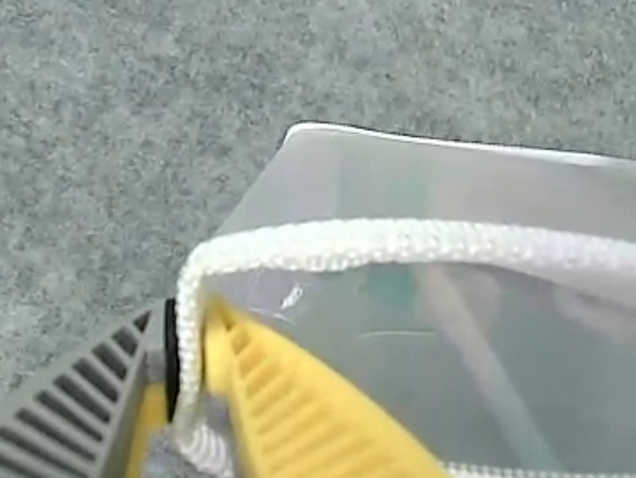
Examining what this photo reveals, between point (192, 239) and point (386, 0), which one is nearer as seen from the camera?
point (192, 239)

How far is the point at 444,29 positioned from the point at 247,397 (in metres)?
0.249

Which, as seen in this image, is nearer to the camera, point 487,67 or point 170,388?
point 170,388

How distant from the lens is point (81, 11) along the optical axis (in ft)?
0.953

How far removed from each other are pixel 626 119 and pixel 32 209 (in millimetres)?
248

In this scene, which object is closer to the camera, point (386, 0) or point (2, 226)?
point (2, 226)

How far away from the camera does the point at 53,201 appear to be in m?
0.285

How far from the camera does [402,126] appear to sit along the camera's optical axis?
12.82 inches

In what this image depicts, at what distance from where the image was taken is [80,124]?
0.947 ft

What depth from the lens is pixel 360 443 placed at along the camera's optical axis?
10.4 cm

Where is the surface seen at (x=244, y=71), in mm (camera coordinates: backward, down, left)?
(-308, -65, 29)

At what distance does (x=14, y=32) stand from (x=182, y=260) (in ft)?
0.345

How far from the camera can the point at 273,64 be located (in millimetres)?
311

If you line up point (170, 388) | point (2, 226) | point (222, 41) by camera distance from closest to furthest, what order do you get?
point (170, 388) < point (2, 226) < point (222, 41)

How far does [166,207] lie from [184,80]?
50 mm

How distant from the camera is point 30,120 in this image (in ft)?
0.931

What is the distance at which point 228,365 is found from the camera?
12.8cm

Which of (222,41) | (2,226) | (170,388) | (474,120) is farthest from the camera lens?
(474,120)

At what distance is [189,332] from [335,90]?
20.1 cm

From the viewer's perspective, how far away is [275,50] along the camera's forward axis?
12.27 inches

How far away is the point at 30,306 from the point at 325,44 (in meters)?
0.152

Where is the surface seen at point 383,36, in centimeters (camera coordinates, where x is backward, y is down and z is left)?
(-32.5, -8.2, -2.6)

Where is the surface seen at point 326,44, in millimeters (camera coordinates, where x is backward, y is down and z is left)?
(-318, -77, -4)
